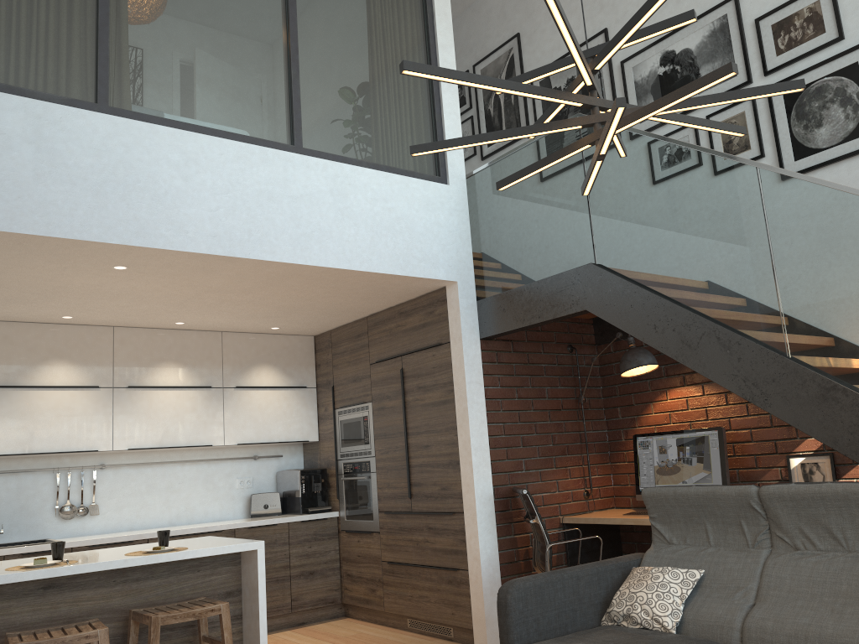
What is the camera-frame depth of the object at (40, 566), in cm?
345.7
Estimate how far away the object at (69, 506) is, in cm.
559.1
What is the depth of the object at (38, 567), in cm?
349.3
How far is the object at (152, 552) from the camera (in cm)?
377.7
